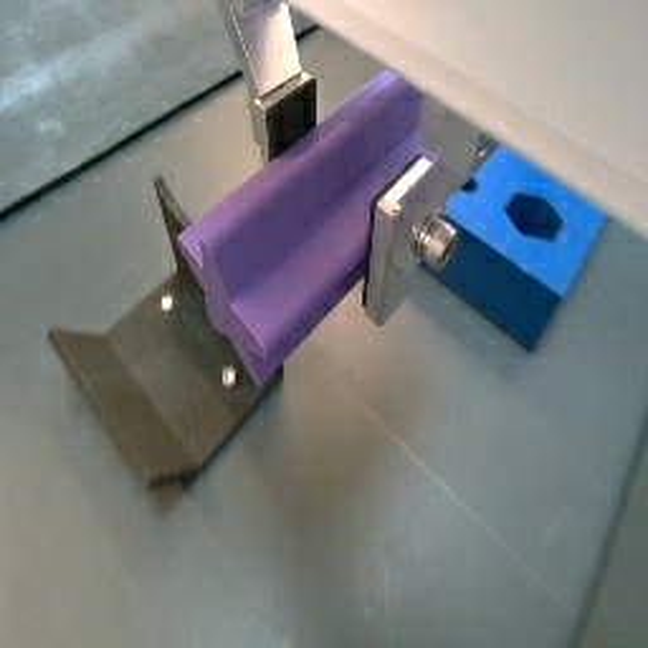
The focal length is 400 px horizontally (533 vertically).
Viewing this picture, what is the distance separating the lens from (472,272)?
310 mm

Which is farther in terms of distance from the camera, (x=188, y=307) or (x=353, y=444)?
(x=188, y=307)

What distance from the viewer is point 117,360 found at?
0.29 metres

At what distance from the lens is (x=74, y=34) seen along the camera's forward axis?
0.40m

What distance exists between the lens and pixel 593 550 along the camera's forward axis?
0.23 m

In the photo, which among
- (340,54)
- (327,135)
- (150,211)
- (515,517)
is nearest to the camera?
(327,135)

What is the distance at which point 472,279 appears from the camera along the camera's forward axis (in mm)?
313

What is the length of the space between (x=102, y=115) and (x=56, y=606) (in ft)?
1.16

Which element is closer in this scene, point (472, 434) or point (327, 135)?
point (327, 135)

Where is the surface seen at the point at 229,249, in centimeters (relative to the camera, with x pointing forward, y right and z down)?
(12.1, -2.7, -1.7)

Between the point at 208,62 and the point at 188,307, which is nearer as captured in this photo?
the point at 188,307

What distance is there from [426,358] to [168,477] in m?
0.19

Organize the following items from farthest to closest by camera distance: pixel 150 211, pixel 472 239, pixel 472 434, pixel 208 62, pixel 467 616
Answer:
pixel 208 62, pixel 150 211, pixel 472 239, pixel 472 434, pixel 467 616

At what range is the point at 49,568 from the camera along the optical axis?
0.23 m

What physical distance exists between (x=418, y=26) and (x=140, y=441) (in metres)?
0.23

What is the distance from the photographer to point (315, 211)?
137 mm

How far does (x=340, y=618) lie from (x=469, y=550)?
0.08 m

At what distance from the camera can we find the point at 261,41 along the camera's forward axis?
131mm

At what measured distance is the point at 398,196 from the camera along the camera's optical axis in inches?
4.38

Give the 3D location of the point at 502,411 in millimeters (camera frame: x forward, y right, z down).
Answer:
(280, 132, 47)

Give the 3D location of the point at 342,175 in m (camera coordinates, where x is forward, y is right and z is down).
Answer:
(0.142, 0.009, -0.040)

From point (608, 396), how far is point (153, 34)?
0.52 meters

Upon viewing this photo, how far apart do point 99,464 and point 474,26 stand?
10.97 inches
